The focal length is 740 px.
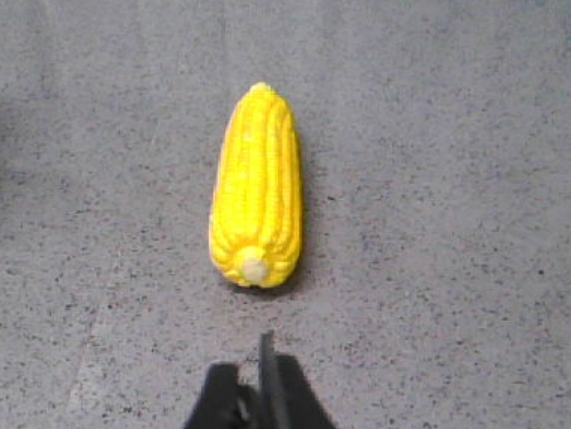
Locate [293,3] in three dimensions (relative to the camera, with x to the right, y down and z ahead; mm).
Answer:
(7, -190, 671)

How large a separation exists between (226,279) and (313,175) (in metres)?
0.107

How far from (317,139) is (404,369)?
197mm

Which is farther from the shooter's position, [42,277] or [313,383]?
[42,277]

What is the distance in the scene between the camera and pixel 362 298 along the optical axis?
0.396 meters

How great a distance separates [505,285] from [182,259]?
17.7cm

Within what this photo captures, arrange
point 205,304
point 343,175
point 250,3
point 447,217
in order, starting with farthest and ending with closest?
1. point 250,3
2. point 343,175
3. point 447,217
4. point 205,304

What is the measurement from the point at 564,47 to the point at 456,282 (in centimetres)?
29.6

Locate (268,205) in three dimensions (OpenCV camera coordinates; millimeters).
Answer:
(-9, -5, 385)

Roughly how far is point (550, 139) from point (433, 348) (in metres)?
0.211

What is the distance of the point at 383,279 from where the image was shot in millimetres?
408

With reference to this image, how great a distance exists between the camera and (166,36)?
2.037ft

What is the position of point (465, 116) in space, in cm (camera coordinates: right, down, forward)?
(12.6, -6.9, 53.3)

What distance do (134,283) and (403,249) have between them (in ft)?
0.502

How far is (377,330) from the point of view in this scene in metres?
0.380

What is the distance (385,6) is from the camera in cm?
66.7

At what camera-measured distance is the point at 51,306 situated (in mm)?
387

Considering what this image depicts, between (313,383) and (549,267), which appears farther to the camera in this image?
(549,267)

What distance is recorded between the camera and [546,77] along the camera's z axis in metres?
0.576

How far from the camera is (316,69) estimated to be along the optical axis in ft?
1.904

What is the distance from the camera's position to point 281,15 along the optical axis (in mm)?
653

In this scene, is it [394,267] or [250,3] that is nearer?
[394,267]

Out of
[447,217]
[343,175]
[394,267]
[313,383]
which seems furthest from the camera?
[343,175]
